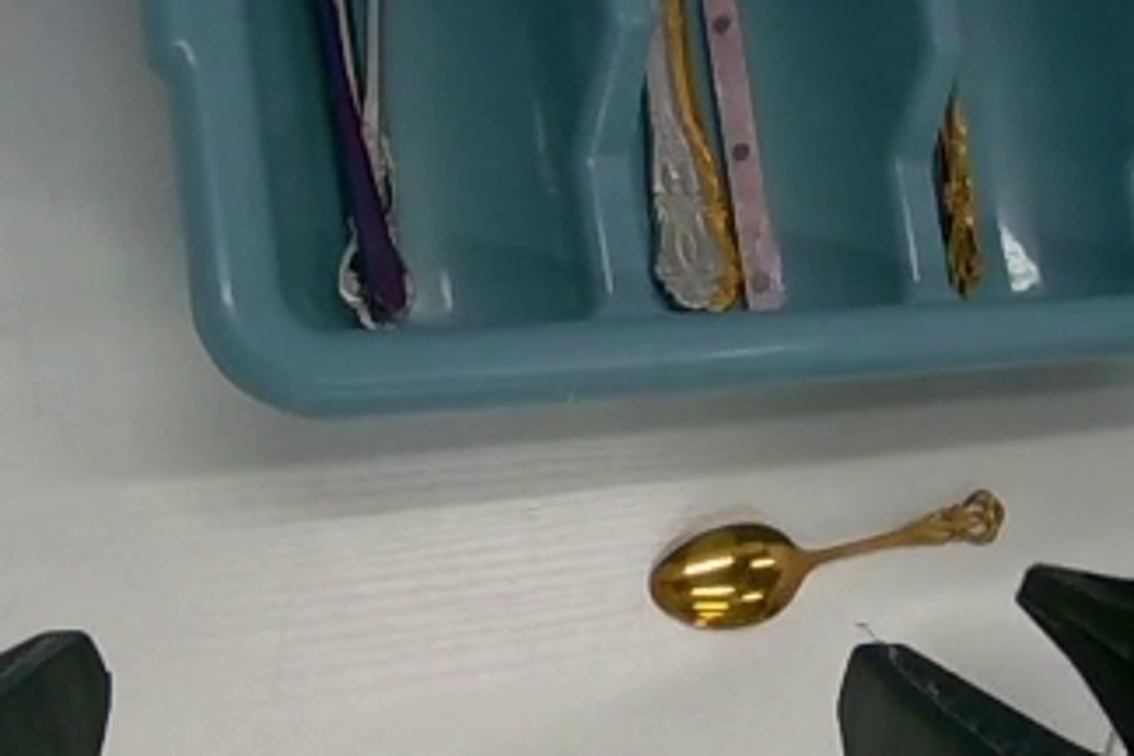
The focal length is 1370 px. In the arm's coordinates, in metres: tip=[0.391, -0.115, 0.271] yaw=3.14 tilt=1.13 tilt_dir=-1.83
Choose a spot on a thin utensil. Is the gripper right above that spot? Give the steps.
Thin utensil: at (729, 579)
Going straight down, the gripper lands at: (62, 718)
Offset right in the image ≈ 0.211 m
Offset up in the image ≈ 0.050 m
Image right, in the arm's axes = (cos(yaw), sin(yaw)) = (cos(3.14), sin(3.14)) = (-1.000, 0.002)
Image up, in the arm's axes = (-sin(yaw), cos(yaw)) = (-0.002, -1.000)
Move = offset right * image right + offset up * image up = 0.211 * (-1.000, 0.002) + 0.050 * (-0.002, -1.000) = (-0.211, -0.050) m
New position = tip + move = (0.391, -0.115) + (-0.211, -0.050) = (0.180, -0.165) m
Distance to move = sqrt((-0.211)^2 + (-0.050)^2) = 0.217 m
Lined up (within 0.02 m)? 0.217 >= 0.02, so no
